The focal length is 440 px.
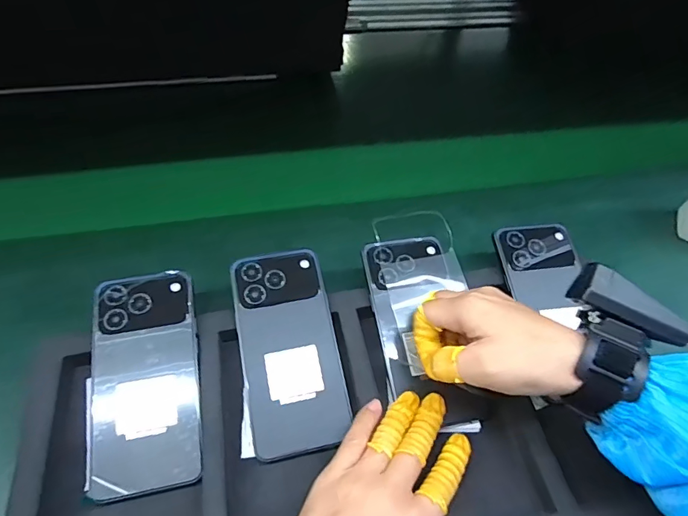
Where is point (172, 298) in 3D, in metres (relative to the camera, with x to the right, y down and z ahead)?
(-0.138, 0.033, 0.351)

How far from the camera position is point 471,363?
26.8 cm

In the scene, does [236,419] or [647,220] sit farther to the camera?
[647,220]

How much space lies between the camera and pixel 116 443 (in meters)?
0.305

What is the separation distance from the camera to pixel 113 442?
0.305 metres

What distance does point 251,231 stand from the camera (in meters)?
0.454

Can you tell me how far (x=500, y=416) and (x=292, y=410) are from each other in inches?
6.41

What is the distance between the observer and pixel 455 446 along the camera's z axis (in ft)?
1.019

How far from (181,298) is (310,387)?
0.413 ft

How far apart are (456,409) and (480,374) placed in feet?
0.329

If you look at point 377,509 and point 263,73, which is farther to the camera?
point 263,73

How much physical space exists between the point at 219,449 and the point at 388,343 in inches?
5.82

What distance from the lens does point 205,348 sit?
34.3 cm

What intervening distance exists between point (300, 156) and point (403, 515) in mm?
471

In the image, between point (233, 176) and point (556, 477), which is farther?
point (233, 176)

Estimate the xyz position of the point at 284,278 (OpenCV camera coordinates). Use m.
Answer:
(-0.050, 0.017, 0.367)

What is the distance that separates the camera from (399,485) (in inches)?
10.62

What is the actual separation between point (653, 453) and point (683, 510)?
42 millimetres

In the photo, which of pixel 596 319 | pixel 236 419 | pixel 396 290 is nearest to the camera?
pixel 596 319

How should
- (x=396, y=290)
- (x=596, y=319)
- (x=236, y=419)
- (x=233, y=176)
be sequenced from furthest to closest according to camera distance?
(x=233, y=176), (x=396, y=290), (x=236, y=419), (x=596, y=319)

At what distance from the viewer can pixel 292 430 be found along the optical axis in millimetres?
325

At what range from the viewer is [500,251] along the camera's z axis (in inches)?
16.02

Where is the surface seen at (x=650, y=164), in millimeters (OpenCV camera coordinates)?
(415, -127, 593)
